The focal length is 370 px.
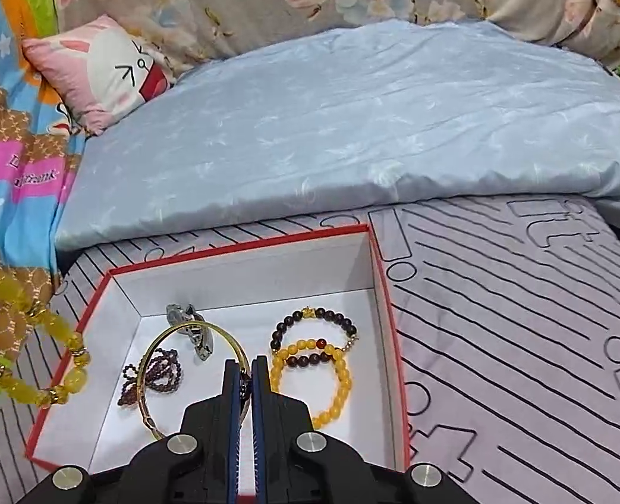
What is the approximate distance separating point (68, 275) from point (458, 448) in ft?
1.567

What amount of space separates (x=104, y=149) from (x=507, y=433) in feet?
2.612

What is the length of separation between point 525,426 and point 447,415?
0.184ft

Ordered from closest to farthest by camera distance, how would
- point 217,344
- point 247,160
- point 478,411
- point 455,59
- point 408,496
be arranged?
point 408,496 < point 478,411 < point 217,344 < point 247,160 < point 455,59

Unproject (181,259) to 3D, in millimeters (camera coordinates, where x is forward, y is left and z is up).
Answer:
(286, 104, -5)

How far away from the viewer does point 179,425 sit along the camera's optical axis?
233 mm

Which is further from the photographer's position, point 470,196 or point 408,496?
point 470,196

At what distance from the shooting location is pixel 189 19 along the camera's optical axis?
35.55 inches

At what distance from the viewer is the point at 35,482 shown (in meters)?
0.195

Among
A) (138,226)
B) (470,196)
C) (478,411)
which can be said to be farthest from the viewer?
(138,226)

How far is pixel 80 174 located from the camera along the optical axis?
58.9cm

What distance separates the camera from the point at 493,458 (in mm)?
180

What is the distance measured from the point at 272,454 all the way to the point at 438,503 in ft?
0.128

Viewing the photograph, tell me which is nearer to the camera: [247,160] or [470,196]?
[470,196]

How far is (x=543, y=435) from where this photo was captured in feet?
0.592

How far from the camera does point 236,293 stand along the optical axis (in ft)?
1.010

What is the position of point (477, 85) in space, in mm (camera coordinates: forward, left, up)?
(559, -307, 294)

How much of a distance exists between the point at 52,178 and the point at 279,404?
62.6cm

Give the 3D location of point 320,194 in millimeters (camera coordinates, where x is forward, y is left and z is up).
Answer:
(382, -11, 60)

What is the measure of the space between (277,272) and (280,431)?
0.702 ft

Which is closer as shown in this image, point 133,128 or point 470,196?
point 470,196

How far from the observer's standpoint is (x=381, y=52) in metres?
0.798

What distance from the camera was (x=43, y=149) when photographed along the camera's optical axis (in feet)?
1.909
